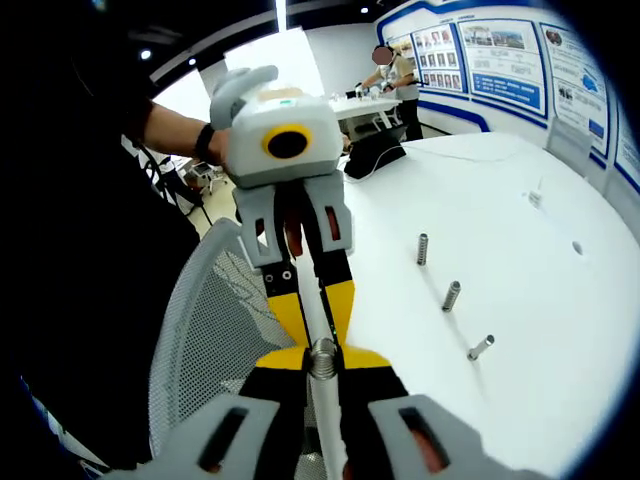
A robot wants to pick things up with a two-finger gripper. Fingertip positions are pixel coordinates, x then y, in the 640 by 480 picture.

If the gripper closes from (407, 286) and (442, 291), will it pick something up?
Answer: No

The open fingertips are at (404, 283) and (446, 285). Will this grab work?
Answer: No

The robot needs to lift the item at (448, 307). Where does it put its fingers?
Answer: [[433, 295], [467, 298]]

